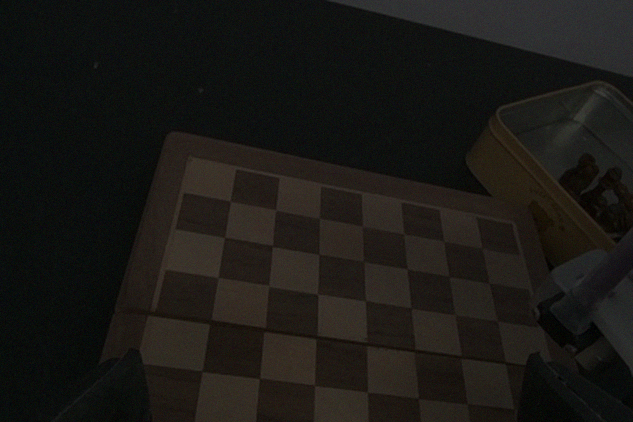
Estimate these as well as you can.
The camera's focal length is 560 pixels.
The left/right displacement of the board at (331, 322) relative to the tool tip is 0.4 centimeters left.
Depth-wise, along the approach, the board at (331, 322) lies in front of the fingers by 19.7 centimeters.
